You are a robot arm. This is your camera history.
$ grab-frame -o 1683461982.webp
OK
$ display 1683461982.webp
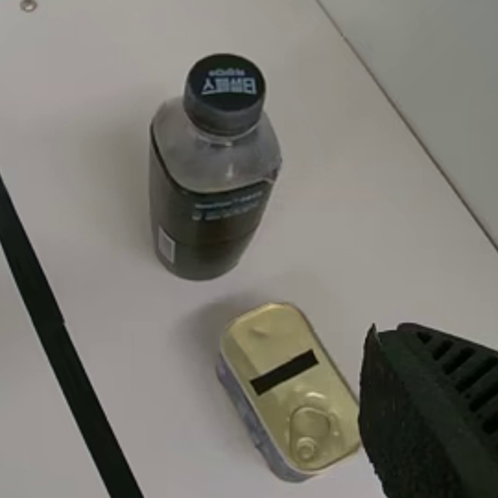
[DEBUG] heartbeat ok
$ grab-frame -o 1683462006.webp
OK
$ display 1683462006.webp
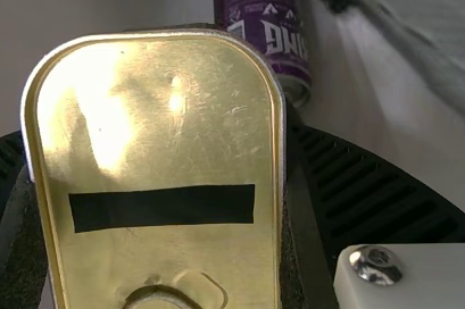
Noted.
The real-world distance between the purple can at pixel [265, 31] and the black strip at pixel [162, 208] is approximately 17 cm.
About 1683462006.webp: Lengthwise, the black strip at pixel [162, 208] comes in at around 4 cm.
